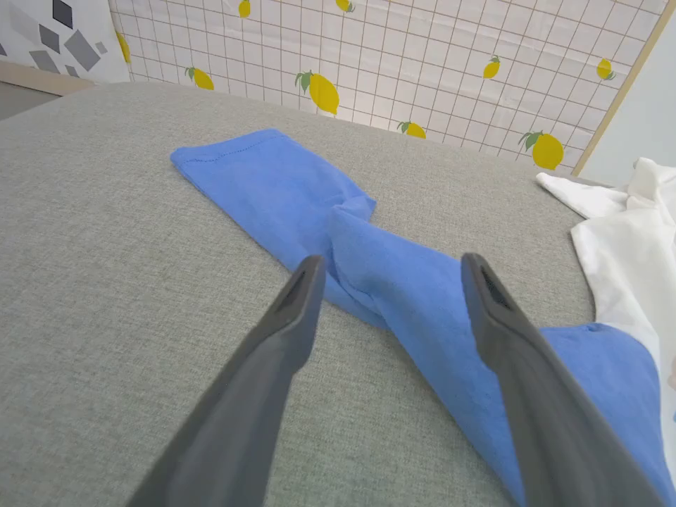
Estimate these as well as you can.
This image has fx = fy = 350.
In this picture, how far from the camera is the spot at 482,307 (metres)? -> 0.087
In this picture, how far from the camera is the spot at 31,235 (metres)? -> 0.220
In this picture, how far from the camera is the spot at 163,86 (metres)? -> 0.444
In this picture, how far from the camera is the spot at 277,326 (metres)? -> 0.087
In this picture, how far from the camera is the spot at 205,145 (metres)? -> 0.313
In this picture, how far from the camera is the spot at 74,127 (metres)? -> 0.329
How far off is the spot at 31,235 from the spot at 205,145 (metres)? -> 0.142
